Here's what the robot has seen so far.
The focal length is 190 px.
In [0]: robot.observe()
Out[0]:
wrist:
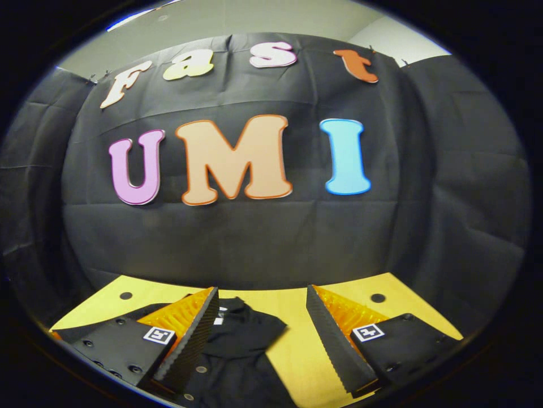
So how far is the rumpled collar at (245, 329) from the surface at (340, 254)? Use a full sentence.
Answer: A straight line from the rumpled collar at (245, 329) to the surface at (340, 254) would be 40.2 centimeters long.
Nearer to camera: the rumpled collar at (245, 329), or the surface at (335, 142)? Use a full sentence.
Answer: Between the rumpled collar at (245, 329) and the surface at (335, 142), the one more in the foreground is the rumpled collar at (245, 329).
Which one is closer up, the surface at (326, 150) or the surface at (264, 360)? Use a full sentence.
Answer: Of the surface at (326, 150) and the surface at (264, 360), the lower depth value goes to the surface at (264, 360).
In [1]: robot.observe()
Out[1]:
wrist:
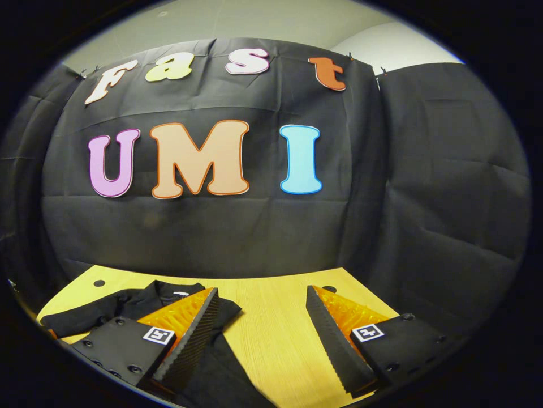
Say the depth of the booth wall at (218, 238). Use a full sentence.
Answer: From where the picture was taken, the booth wall at (218, 238) is about 61.6 centimeters away.
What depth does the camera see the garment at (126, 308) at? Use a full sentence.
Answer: The range from the camera to the garment at (126, 308) is 29.6 centimeters.
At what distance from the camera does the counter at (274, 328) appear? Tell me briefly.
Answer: The counter at (274, 328) is at a depth of 32.8 centimeters.
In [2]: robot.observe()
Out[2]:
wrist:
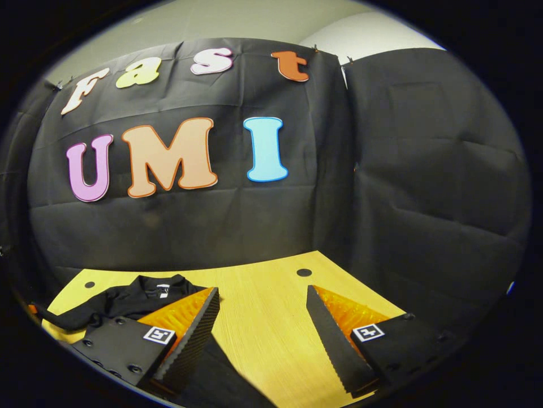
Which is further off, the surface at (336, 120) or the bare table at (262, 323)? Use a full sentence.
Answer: In terms of distance to the camera, between the surface at (336, 120) and the bare table at (262, 323) the larger belongs to the surface at (336, 120).
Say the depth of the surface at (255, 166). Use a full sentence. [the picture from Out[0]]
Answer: From where the picture was taken, the surface at (255, 166) is about 54.4 centimeters away.
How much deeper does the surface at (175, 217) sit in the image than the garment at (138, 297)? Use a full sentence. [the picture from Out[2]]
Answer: Depth-wise, the surface at (175, 217) exceeds the garment at (138, 297) by 26.0 centimeters.
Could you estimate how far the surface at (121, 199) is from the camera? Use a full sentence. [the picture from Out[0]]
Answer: The range from the camera to the surface at (121, 199) is 53.9 centimeters.
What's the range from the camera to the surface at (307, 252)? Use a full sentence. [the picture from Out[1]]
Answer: The surface at (307, 252) has a depth from the camera of 68.2 centimeters.
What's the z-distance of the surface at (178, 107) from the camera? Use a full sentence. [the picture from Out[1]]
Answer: From the lens, the surface at (178, 107) is about 55.0 centimeters away.
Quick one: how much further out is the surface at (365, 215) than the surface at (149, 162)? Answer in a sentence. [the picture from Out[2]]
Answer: The distance from the camera to the surface at (365, 215) minus the distance to the surface at (149, 162) comes out to 31.2 centimeters.
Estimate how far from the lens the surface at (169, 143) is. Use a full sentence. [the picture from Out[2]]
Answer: Seen from the camera, the surface at (169, 143) lies at a depth of 56.9 centimeters.
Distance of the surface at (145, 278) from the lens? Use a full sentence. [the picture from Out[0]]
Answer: The surface at (145, 278) lies at roughly 55.1 centimeters from the camera.
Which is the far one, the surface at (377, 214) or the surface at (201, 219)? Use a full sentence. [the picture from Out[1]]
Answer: Depth comparison of the surface at (377, 214) and the surface at (201, 219): the farther is the surface at (377, 214).
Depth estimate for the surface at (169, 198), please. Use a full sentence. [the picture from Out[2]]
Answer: As far as I can tell, the surface at (169, 198) is 59.3 centimeters from the camera.
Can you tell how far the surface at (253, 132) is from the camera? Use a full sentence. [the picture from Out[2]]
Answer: From where the picture was taken, the surface at (253, 132) is about 66.9 centimeters away.
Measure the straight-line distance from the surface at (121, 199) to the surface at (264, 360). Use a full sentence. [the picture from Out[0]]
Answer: The distance separating the surface at (121, 199) and the surface at (264, 360) is roughly 73.4 centimeters.
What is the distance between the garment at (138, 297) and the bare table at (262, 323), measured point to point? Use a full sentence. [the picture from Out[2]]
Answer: The real-world distance between the garment at (138, 297) and the bare table at (262, 323) is approximately 34.7 centimeters.
